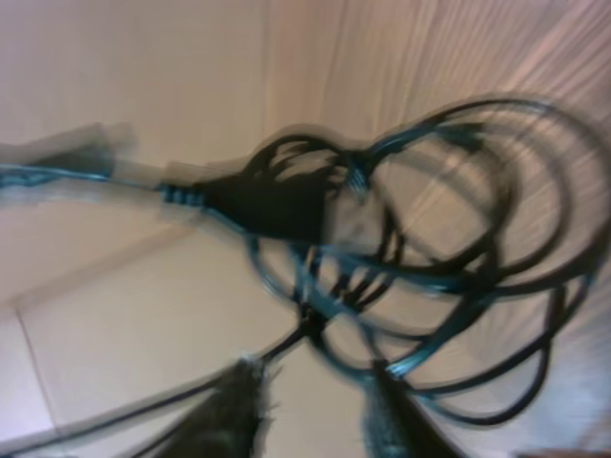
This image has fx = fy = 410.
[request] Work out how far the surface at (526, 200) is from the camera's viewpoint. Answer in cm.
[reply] 37.0 cm
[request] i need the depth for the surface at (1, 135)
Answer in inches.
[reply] 22.2 in
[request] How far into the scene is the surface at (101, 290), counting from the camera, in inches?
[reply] 42.0 in
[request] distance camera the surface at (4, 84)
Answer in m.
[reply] 0.507 m
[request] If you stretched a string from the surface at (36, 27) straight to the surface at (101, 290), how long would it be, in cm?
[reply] 74.0 cm
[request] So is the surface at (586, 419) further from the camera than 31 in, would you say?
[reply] no
